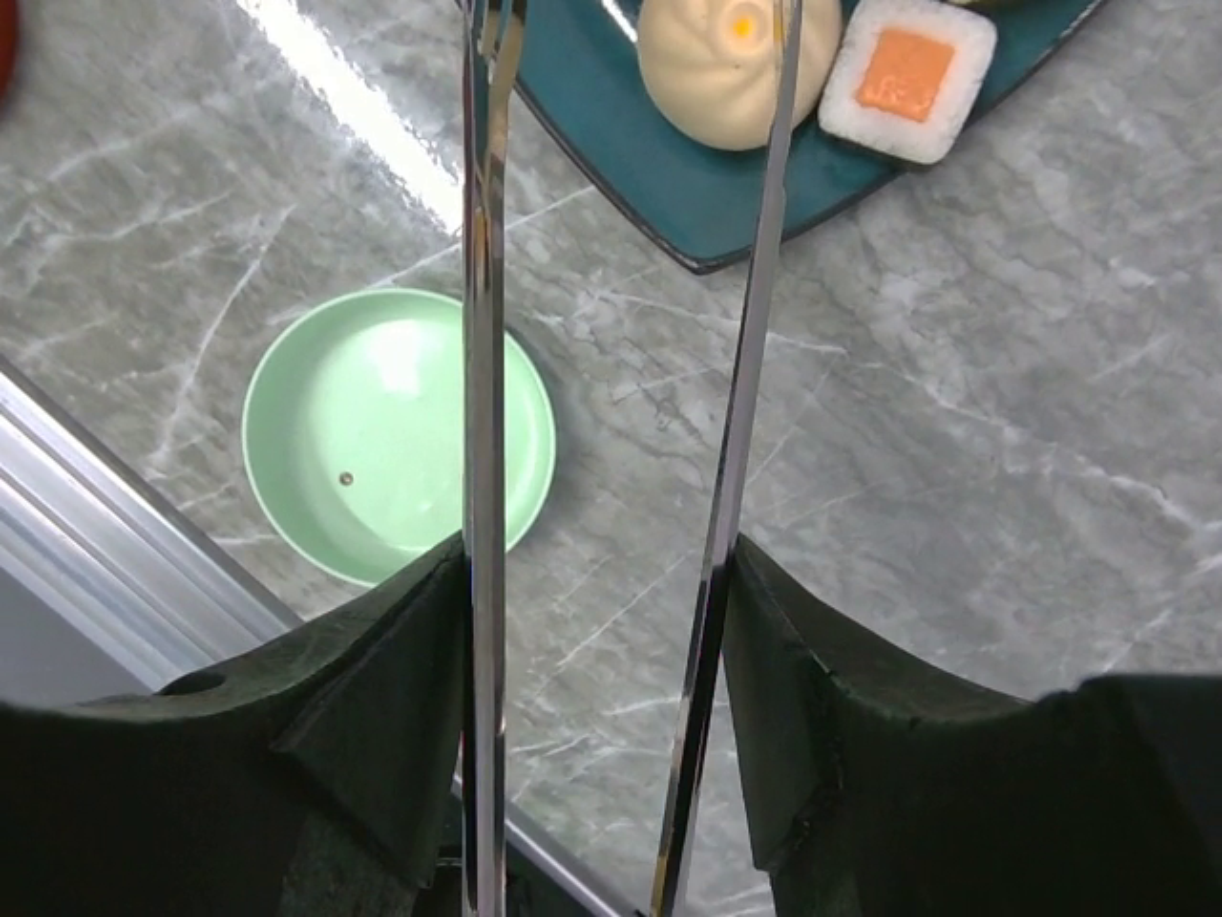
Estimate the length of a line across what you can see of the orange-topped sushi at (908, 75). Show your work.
Real span ≈ 4.0 cm
Endpoints: (840, 50), (975, 100)
Span in pixels = √((975 − 840)² + (100 − 50)²) = 144 px
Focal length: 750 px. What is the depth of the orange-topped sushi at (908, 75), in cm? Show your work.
Depth = focal length × real span / span in pixels = 750 × 4.0 / 144 = 20.8 cm
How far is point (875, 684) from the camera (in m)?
0.075
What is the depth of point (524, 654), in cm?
34.5
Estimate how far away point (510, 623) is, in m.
0.340
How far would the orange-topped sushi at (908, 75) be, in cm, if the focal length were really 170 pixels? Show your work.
Depth = focal length × real span / span in pixels = 170 × 4.0 / 144 = 4.7 cm
